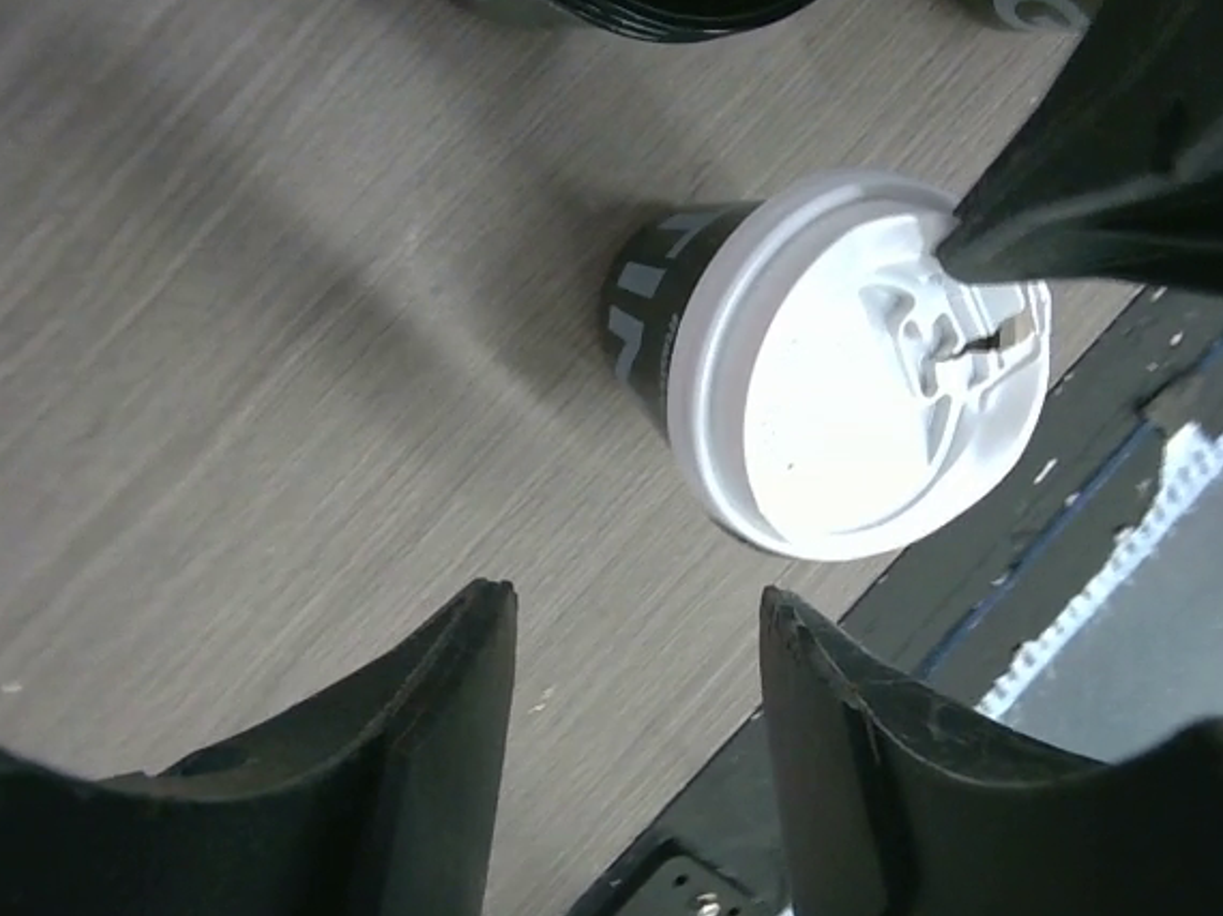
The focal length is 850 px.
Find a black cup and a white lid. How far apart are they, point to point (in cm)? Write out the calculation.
Black cup: pixel (659, 267), depth ≈ 21.8 cm
White lid: pixel (878, 385), depth ≈ 18.2 cm
Gap across the image ≈ 5.9 cm
Depth gap = 21.8 - 18.2 = 3.6 cm
Distance = √(gap across the image² + depth gap²) = √(5.9² + 3.6²) = 6.9 cm
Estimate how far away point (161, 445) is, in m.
0.23
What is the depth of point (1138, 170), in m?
0.11
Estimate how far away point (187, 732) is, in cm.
25.5
